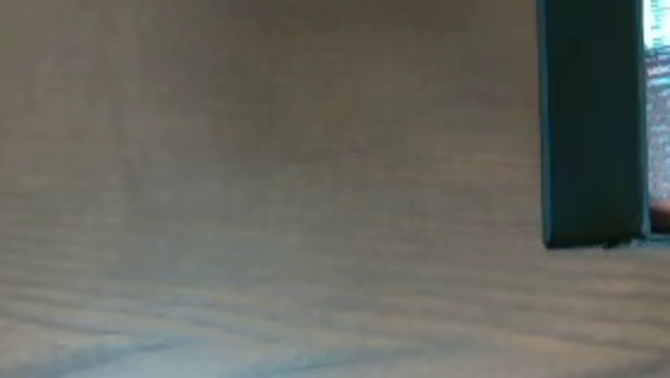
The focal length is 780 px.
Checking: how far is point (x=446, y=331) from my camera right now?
About 13.6 inches.
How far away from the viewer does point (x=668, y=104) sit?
About 11.8 inches.
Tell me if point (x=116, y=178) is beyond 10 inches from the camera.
Yep.
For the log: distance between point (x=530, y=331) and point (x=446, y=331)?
About 1.4 inches.
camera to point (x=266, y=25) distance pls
About 13.8 inches.
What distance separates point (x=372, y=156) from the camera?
About 13.7 inches.
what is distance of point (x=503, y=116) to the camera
About 14.1 inches.
